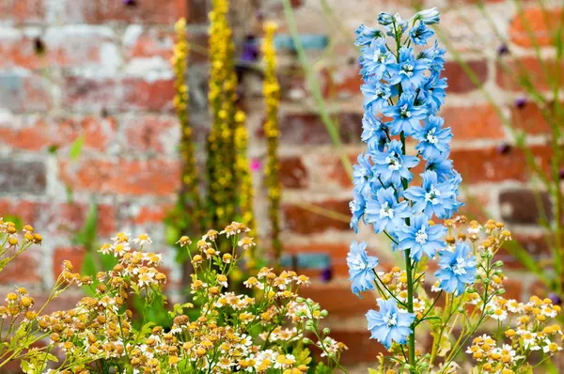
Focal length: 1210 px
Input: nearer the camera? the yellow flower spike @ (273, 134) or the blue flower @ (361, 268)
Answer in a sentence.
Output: Weighing the yellow flower spike @ (273, 134) against the blue flower @ (361, 268) for camera distance, the nearer is the blue flower.
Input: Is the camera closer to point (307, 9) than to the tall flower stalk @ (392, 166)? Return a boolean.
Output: False
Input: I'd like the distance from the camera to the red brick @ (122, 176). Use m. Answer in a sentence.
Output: The distance from the camera to the red brick @ (122, 176) is 2.19 m.
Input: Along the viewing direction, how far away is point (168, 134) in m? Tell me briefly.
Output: The distance between the lens and point (168, 134) is 2.19 m.
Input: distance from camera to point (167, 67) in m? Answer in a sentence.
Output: The estimated depth of point (167, 67) from the camera is 2.18 m.
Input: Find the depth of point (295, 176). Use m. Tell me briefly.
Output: The z-distance from the camera to point (295, 176) is 2.33 m.
